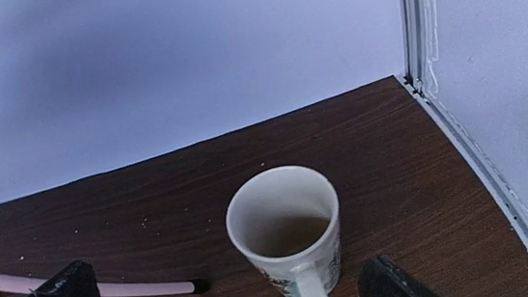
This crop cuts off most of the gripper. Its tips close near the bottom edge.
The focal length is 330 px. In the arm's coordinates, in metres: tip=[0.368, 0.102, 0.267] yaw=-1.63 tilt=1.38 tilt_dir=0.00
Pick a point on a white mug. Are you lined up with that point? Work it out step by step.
White mug: at (287, 229)
Where the gripper would land, going straight down: below the picture
Gap right in the picture ≈ -0.002 m
Gap up in the picture ≈ 0.134 m
Picture right, in the arm's axes = (cos(yaw), sin(yaw)) = (cos(-1.63), sin(-1.63)) = (-0.059, -0.998)
Picture up, in the arm's axes = (-sin(yaw), cos(yaw)) = (0.998, -0.059)
Move = gap right * picture right + gap up * picture up = -0.002 * (-0.059, -0.998) + 0.134 * (0.998, -0.059) = (0.134, -0.006) m
Goal = tip + move = (0.368, 0.102) + (0.134, -0.006) = (0.502, 0.096) m
Length of the move = sqrt(0.134^2 + (-0.006)^2) = 0.134 m
Lined up (within 0.02 m)? 0.134 >= 0.02, so no
